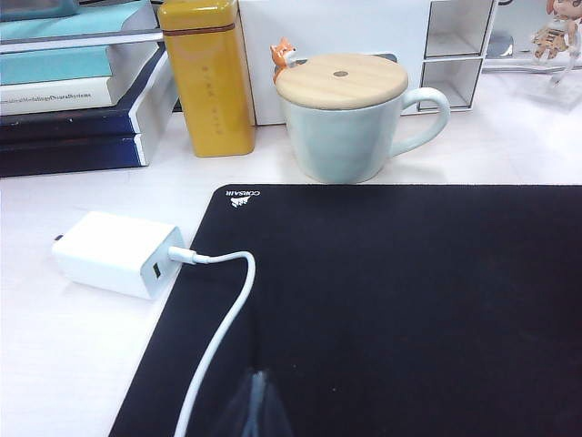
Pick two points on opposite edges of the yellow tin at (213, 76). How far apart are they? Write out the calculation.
Physical size ≈ 6.1 cm
Opposite edges: (176, 81), (245, 72)
Size in pixels = √((245 − 176)² + (81 − 72)²) = 70 px
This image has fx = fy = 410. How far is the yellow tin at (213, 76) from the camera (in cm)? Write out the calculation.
Distance from the camera = focal length × physical size ÷ size in pixels = 410 × 6.1 ÷ 70 = 35.7 cm
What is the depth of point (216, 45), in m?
0.34
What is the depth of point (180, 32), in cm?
33.3
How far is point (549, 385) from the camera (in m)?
0.20
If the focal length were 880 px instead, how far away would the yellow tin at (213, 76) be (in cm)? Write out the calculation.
Distance from the camera = focal length × physical size ÷ size in pixels = 880 × 6.1 ÷ 70 = 76.7 cm
